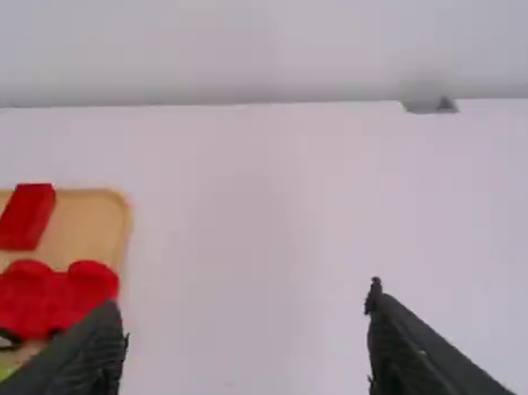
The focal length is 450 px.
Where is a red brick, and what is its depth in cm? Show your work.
Location: (24, 216)
Endpoints: (10, 249), (40, 183)
Apparent span = sqrt((40 - 10)^2 + (249 - 183)^2) = 72 px
True span: about 6.6 cm
Depth = focal length * true span / apparent span = 450 * 6.6 / 72 = 41.2 cm
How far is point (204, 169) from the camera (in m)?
0.468
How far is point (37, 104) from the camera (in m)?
0.584
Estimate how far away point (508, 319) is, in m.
0.336
